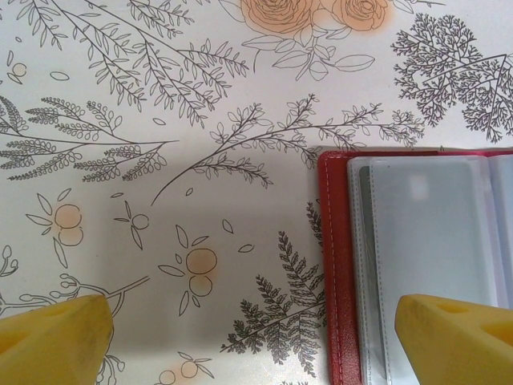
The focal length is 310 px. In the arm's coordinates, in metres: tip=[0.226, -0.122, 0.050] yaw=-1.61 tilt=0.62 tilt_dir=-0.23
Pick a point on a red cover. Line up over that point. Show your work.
Red cover: at (333, 192)
Going straight down, the gripper lands at: (252, 288)
Gap right in the image ≈ 0.035 m
Gap up in the image ≈ 0.041 m
Image right, in the arm's axes = (cos(yaw), sin(yaw)) = (cos(-1.61), sin(-1.61)) = (-0.039, -0.999)
Image up, in the arm's axes = (-sin(yaw), cos(yaw)) = (0.999, -0.039)
Move = gap right · image right + gap up · image up = 0.035 · (-0.039, -0.999) + 0.041 · (0.999, -0.039) = (0.040, -0.037) m
Target = tip + move = (0.226, -0.122) + (0.040, -0.037) = (0.266, -0.159) m
Distance to move = √(0.040² + (-0.037)²) = 0.054 m
Lined up before the move (within 0.02 m)? 0.054 ≥ 0.02, so no
